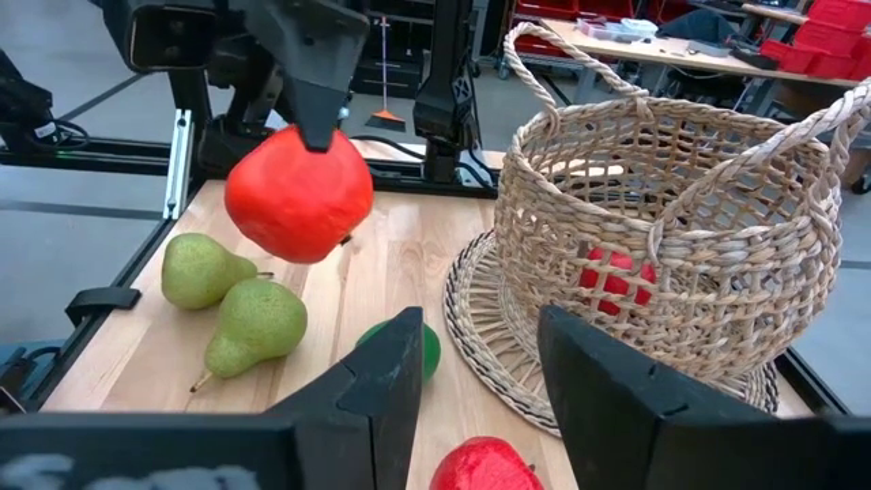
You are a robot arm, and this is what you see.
Seen from the camera, does the basket seen at (653, 245) have to move closer or farther to get over to the apple seen at (300, 191)?

Closer

Would a person carrying the basket seen at (653, 245) over to the apple seen at (300, 191) have to move it toward the right or the left side of the photo?

Left

